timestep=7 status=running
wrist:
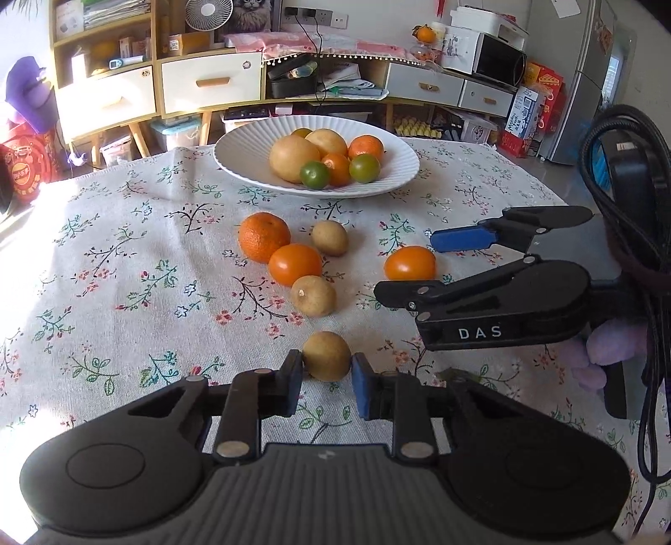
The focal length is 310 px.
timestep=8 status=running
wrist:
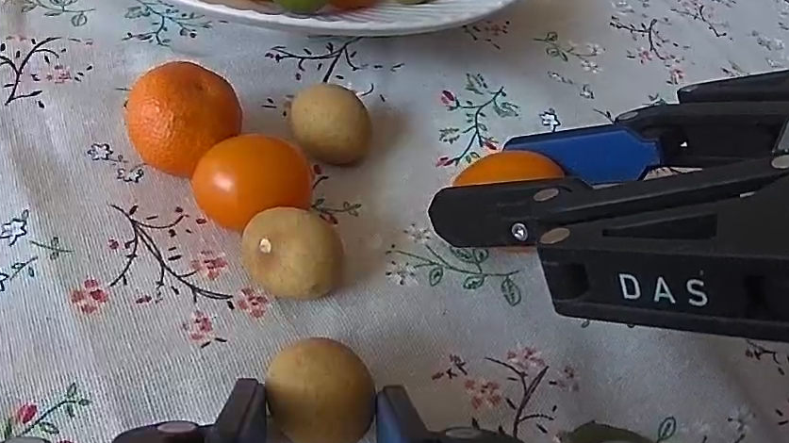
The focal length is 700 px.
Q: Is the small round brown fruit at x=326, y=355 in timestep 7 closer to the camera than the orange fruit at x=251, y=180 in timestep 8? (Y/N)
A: Y.
